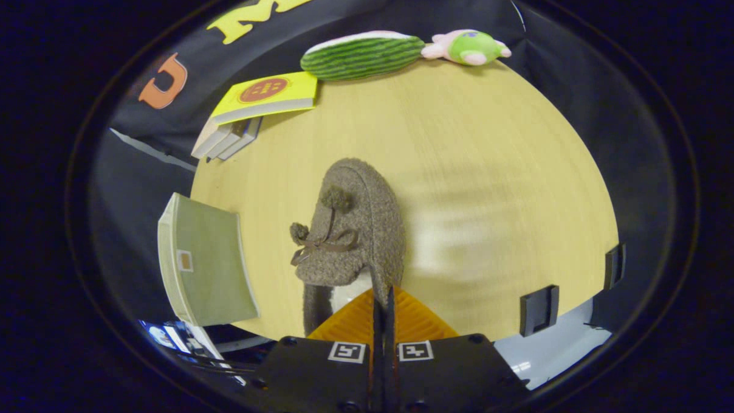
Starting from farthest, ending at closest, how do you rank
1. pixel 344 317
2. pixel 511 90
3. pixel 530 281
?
pixel 511 90
pixel 530 281
pixel 344 317

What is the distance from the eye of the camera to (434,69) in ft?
1.109

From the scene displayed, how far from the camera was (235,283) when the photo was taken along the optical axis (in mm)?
296

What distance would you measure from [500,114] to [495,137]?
0.072m

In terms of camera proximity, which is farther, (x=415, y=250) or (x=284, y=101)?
(x=284, y=101)

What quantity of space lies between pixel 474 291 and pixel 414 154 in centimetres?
23.6

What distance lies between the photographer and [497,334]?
0.508 feet

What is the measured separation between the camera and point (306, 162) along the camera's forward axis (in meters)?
0.352

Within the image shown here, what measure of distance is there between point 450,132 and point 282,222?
333 mm

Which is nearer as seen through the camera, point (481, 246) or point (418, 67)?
point (481, 246)

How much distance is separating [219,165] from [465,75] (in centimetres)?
79.1

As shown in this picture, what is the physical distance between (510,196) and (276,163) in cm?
43.8

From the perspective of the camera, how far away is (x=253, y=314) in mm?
287

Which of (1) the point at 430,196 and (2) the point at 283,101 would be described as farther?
(2) the point at 283,101

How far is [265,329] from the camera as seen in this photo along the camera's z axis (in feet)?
0.901

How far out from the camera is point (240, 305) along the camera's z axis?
0.275 metres

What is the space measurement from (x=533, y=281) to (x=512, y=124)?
29.0 centimetres

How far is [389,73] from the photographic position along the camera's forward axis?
0.375 metres

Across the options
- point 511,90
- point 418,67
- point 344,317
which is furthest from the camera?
point 418,67

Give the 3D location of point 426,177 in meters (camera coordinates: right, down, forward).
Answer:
(0.082, -0.047, 0.262)

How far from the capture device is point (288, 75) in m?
0.394

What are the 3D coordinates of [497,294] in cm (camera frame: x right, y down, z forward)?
(16.0, 12.6, 17.9)

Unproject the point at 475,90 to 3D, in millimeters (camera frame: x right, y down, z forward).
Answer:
(214, -276, 282)
